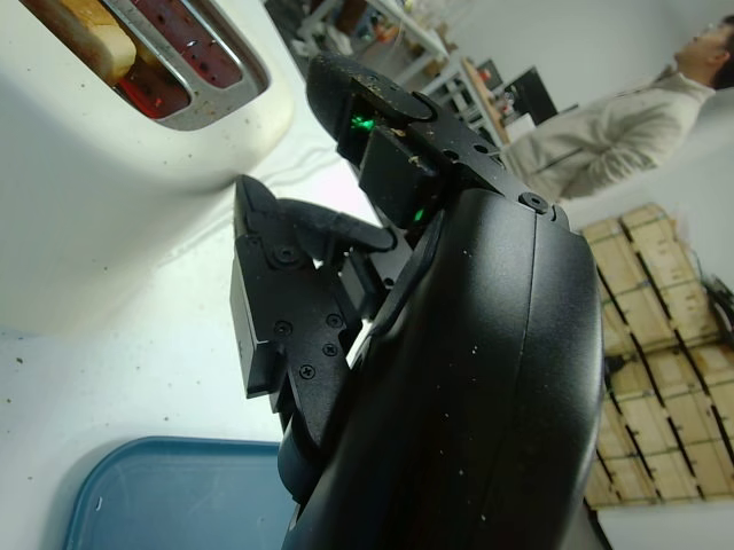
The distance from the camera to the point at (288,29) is 2.25 meters.
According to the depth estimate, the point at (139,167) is 0.10 meters from the camera.
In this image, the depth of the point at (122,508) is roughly 0.18 meters.
